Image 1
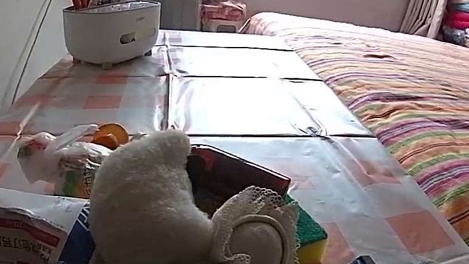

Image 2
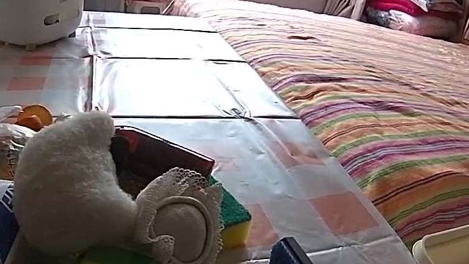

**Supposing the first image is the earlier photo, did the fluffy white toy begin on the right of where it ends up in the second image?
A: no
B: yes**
B

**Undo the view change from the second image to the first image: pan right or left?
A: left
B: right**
B

